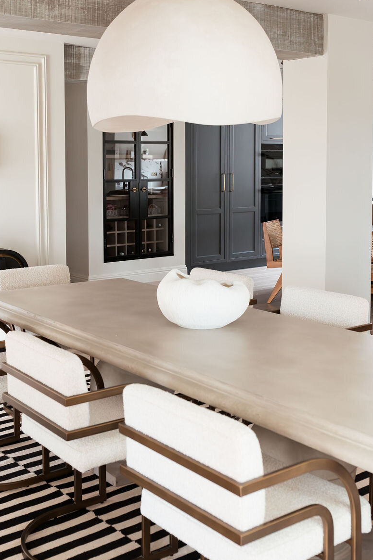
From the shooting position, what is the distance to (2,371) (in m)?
2.67

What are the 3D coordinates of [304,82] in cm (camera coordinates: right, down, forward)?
(86, -144, 474)

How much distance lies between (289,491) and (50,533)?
108 centimetres

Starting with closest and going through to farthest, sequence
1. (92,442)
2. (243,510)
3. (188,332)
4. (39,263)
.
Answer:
(243,510) < (92,442) < (188,332) < (39,263)

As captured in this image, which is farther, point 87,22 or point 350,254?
point 350,254

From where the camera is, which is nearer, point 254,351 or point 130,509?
point 254,351

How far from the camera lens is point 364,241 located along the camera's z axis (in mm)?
5039

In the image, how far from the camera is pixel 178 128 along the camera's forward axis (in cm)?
764

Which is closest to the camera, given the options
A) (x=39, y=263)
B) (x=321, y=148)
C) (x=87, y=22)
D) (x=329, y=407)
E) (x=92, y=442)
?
(x=329, y=407)

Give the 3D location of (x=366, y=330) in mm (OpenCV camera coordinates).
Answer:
(764, 212, 2814)

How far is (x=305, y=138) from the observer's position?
188 inches

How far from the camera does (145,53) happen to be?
211 centimetres

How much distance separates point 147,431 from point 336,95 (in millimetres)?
3633

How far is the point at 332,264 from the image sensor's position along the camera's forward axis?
15.9 ft

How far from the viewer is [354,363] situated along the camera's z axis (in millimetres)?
2084

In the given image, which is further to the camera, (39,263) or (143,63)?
(39,263)

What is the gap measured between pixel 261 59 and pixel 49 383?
50.1 inches

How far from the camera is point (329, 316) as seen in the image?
2.90 m

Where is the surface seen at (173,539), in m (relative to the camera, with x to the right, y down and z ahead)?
(-0.04, 0.88, 2.27)

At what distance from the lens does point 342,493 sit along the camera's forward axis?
1.77 metres

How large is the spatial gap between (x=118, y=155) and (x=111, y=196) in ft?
1.54

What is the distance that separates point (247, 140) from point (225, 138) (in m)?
0.37

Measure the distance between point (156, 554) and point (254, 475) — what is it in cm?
96
